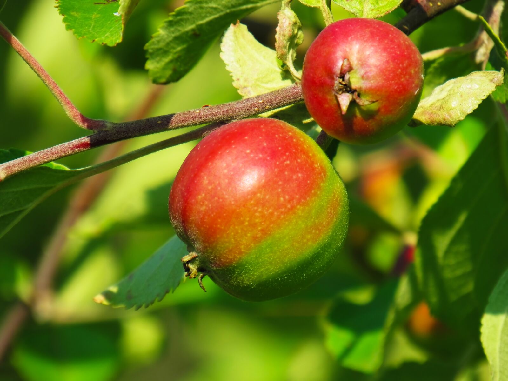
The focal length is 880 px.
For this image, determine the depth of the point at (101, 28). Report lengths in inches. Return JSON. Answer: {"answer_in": 8.6}
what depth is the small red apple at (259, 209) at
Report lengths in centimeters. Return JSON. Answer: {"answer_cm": 19.7}
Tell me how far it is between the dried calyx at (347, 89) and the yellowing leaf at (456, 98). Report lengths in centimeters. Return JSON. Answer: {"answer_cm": 2.9}
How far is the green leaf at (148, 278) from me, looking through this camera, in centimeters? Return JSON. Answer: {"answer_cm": 25.1}
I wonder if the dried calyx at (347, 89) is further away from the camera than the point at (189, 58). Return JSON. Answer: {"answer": false}
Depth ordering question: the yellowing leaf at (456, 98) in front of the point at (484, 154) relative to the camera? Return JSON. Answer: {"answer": true}
